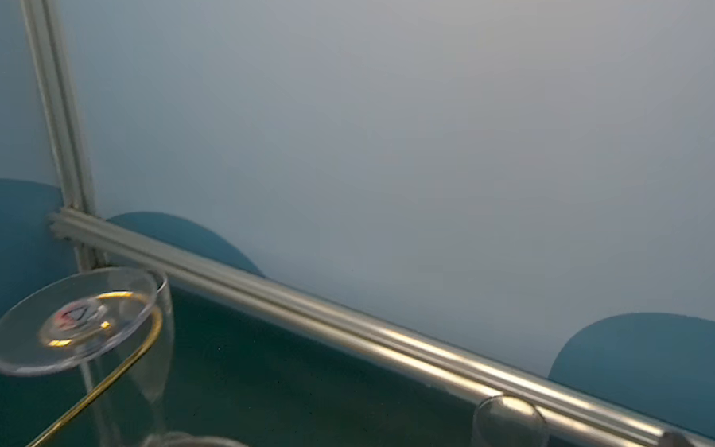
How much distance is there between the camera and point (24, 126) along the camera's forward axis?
0.849 metres

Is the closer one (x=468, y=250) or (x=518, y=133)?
(x=518, y=133)

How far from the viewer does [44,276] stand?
37.08 inches

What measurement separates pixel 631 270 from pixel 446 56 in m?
0.273

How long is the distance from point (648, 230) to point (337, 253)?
370mm

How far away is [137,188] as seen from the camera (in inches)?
34.20

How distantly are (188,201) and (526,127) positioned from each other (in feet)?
1.699

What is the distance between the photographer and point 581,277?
0.550 m

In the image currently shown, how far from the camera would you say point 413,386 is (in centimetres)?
70.1

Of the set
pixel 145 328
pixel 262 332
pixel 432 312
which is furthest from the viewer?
pixel 262 332

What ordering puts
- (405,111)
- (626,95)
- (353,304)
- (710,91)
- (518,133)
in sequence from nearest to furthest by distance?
(710,91), (626,95), (518,133), (405,111), (353,304)

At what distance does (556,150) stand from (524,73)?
0.078 meters

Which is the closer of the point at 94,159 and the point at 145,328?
the point at 145,328

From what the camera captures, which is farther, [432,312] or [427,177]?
[432,312]

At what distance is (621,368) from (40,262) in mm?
879

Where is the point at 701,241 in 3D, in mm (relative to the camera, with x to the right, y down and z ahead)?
(319, 14, 476)

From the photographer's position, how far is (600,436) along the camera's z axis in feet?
1.861

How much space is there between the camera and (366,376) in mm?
719

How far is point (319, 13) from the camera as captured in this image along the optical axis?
0.579 meters

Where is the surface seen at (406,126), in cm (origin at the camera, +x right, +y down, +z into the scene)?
(5.6, -10.4, 58.2)

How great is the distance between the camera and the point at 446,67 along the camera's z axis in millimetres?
530

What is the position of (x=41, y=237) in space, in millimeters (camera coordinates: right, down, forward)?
(-508, 13, 920)

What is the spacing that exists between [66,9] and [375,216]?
553 millimetres
